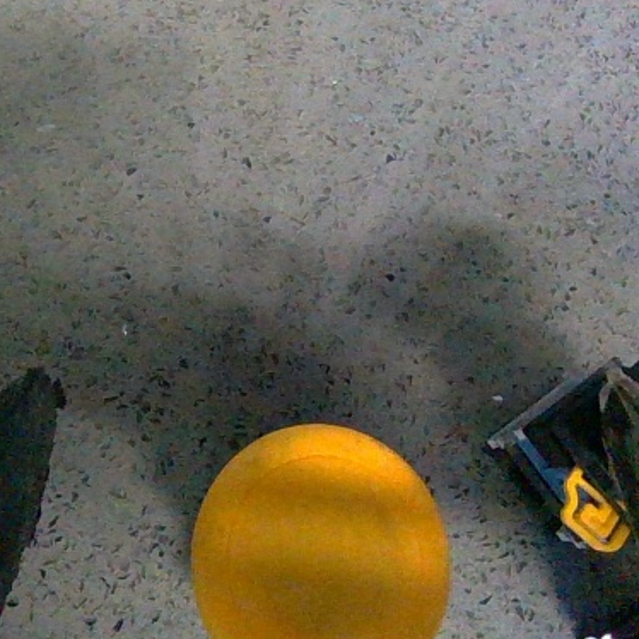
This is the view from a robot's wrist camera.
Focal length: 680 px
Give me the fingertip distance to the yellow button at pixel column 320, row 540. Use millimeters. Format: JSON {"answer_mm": 20}
